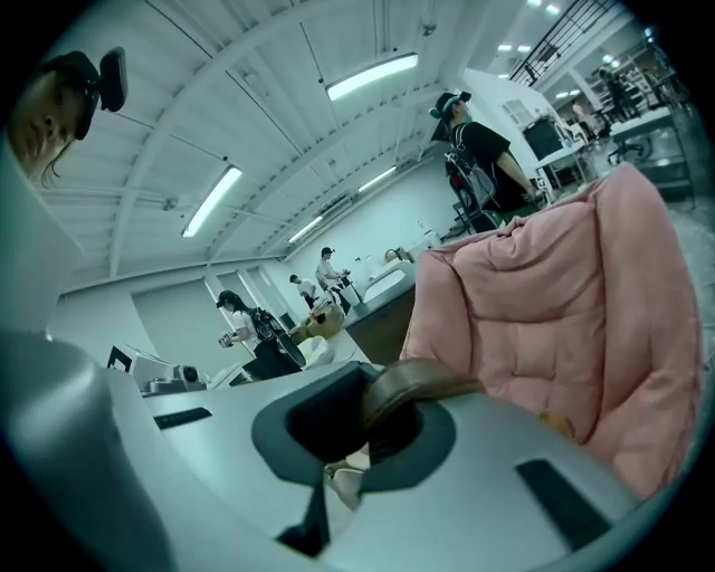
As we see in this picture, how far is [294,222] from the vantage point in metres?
4.118

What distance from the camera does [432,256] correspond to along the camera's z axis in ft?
1.697

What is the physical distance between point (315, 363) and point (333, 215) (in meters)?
3.877

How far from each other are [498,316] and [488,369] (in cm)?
14.3

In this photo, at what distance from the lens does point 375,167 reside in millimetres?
3750

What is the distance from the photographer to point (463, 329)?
1.390 feet

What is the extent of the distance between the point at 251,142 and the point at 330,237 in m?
3.302

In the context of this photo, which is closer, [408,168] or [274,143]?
[274,143]

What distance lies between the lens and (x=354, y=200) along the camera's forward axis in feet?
14.613

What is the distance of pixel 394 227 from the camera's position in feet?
14.763

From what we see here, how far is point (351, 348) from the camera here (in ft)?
7.937

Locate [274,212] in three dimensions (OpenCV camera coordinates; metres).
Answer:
(-1.841, -1.530, 3.288)

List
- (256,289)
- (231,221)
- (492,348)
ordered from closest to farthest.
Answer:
(492,348), (231,221), (256,289)

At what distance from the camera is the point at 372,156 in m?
3.432

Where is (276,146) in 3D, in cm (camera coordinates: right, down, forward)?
(-111.2, -184.0, 177.2)

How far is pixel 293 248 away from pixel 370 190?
2830 mm

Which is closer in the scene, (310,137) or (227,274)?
(310,137)
